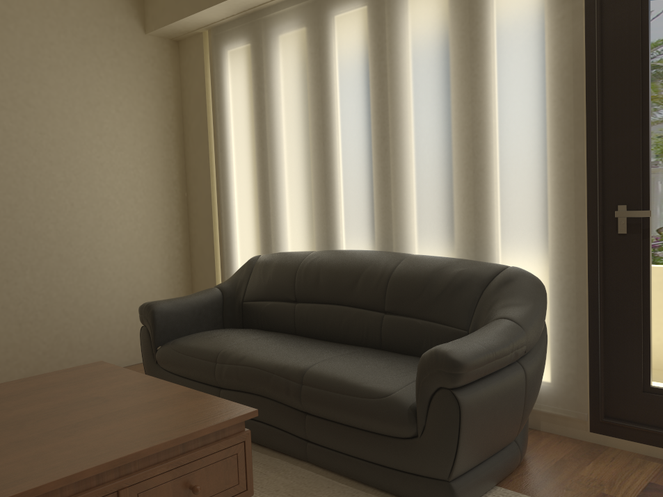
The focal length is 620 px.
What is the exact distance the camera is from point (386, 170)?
12.1 feet

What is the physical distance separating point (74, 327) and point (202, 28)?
96.6 inches

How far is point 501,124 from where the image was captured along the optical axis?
317 centimetres

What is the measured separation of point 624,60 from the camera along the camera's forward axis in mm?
2783

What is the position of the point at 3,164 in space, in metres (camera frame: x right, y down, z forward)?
(-2.21, -0.57, 4.12)

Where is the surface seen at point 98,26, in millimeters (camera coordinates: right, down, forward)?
(-1741, -1663, 4582)

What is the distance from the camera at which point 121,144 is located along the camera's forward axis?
474 centimetres

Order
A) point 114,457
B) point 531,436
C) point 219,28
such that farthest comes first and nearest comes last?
point 219,28, point 531,436, point 114,457

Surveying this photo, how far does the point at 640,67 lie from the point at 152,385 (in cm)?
253

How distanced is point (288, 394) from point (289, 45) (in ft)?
7.98

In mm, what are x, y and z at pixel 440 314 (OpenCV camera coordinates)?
(531, 321, 3009)

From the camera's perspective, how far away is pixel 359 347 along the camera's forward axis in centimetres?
321

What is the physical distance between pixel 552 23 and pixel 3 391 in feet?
9.74

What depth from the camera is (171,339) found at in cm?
378

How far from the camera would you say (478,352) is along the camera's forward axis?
2.36m

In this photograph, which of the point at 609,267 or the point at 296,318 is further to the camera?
the point at 296,318

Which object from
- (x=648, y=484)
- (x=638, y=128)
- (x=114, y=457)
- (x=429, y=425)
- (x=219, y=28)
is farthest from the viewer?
(x=219, y=28)

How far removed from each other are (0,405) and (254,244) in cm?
242

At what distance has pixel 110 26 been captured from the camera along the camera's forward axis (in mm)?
4655

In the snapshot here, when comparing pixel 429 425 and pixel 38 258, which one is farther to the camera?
pixel 38 258

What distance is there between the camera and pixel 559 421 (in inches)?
122

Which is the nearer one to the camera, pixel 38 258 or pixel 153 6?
pixel 38 258

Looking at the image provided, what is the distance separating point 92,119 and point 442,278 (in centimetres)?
299
